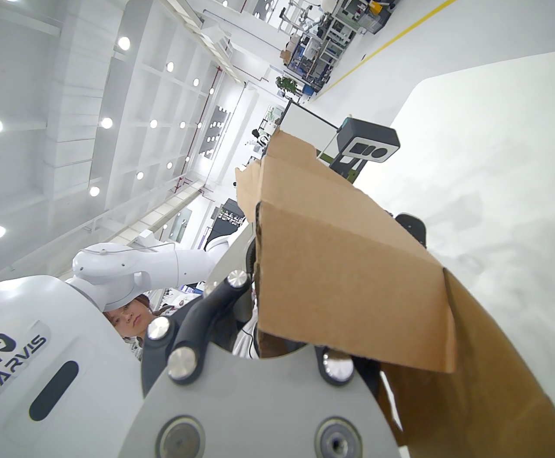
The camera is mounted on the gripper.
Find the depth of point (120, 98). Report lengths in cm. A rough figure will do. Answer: Roughly 359 cm
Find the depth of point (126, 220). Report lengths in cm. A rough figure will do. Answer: Roughly 524 cm
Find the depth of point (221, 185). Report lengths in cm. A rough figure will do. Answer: Roughly 628 cm
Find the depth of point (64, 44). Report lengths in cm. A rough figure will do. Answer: Roughly 231 cm
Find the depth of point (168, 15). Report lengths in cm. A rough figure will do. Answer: Roughly 348 cm
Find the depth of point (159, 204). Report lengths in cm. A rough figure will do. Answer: Roughly 612 cm
